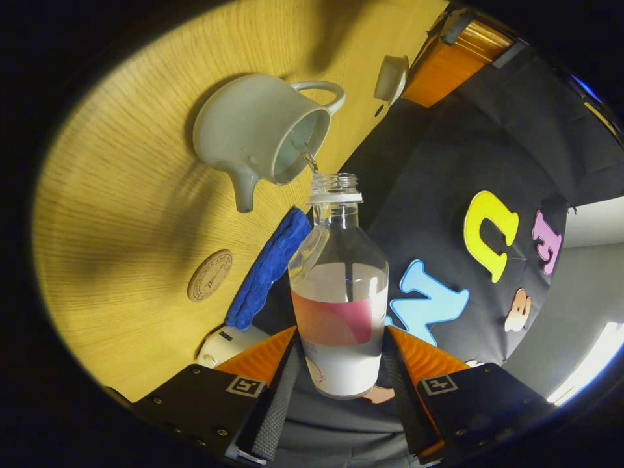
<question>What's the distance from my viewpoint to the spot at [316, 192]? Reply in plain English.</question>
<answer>Roughly 11.0 centimetres from the viewpoint.</answer>
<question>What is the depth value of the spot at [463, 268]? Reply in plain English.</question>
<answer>The spot at [463, 268] sits about 55.9 centimetres away.</answer>
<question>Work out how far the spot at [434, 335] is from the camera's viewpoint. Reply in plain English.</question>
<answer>Close to 52.7 centimetres.</answer>
